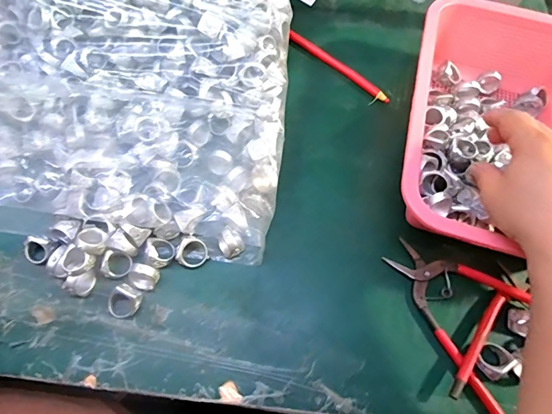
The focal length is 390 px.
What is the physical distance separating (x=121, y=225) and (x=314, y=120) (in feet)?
0.736

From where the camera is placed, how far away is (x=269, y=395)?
0.320 meters

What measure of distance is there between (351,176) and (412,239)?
8.4cm

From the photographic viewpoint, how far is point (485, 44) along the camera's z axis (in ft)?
1.427

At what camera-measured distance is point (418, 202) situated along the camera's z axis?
0.325m

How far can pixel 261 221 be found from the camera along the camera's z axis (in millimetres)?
358

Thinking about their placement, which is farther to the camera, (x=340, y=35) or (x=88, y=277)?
(x=340, y=35)

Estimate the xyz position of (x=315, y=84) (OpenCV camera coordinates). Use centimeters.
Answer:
(4.4, -13.9, 43.9)

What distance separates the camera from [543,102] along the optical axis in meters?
0.443

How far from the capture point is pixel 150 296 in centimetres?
33.5

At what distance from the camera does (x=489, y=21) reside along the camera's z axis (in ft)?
1.377

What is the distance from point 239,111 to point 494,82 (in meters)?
0.292

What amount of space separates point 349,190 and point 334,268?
81mm

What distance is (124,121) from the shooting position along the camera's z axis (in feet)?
1.176

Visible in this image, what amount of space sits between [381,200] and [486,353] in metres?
0.155

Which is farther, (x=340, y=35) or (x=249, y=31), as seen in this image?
(x=340, y=35)

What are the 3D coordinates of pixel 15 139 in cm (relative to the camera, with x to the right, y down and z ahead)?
(-24.9, -6.4, 35.4)

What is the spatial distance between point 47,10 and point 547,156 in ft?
1.502

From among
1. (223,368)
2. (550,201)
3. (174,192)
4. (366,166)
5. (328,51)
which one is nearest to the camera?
(550,201)

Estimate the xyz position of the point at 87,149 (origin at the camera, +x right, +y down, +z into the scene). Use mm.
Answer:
(-176, -54, 350)

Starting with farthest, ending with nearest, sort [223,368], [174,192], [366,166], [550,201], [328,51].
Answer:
[328,51]
[366,166]
[174,192]
[223,368]
[550,201]

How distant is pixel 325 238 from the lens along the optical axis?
1.222 ft

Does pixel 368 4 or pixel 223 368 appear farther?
pixel 368 4
